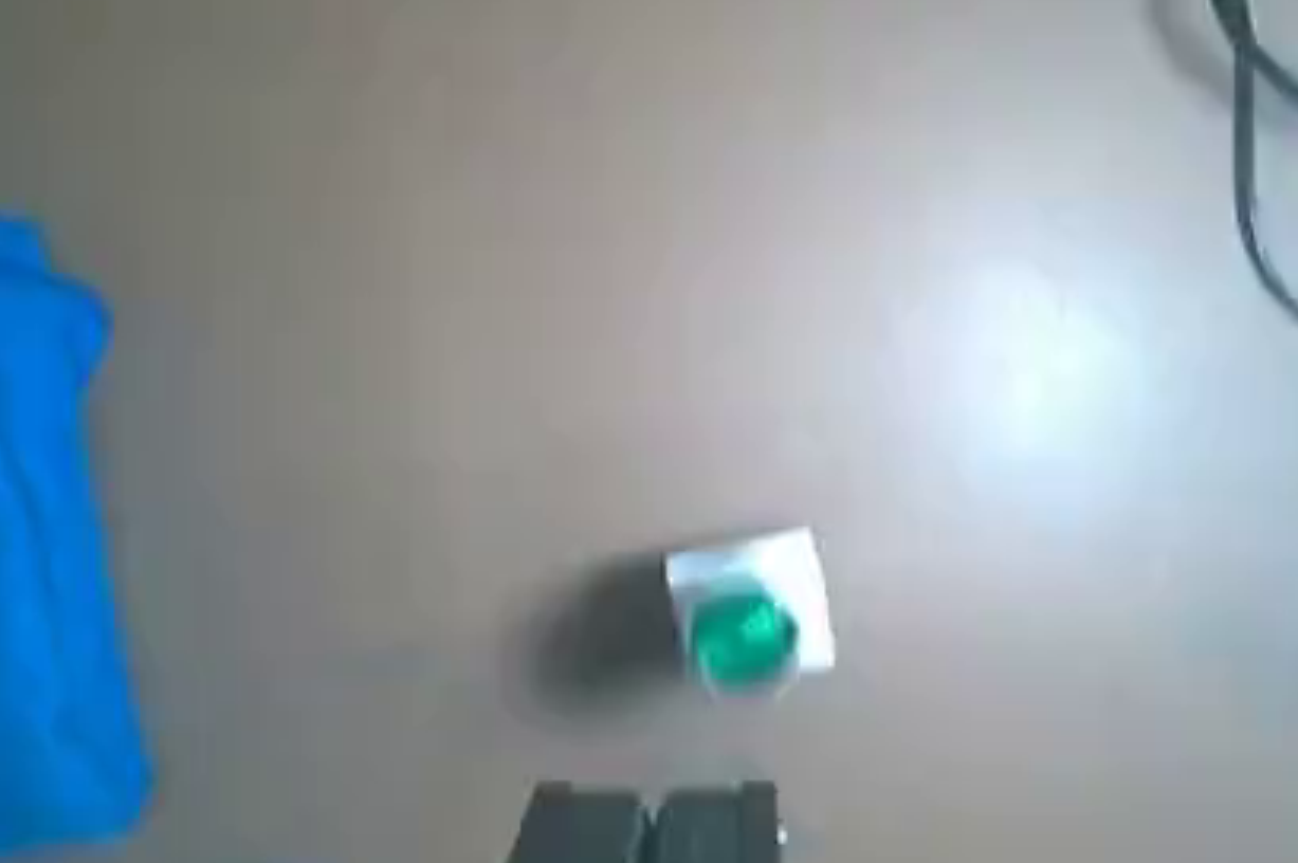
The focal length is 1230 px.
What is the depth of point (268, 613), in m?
0.349
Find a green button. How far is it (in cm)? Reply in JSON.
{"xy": [741, 632], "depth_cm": 26.5}
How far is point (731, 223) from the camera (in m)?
0.334
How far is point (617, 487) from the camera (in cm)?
34.2
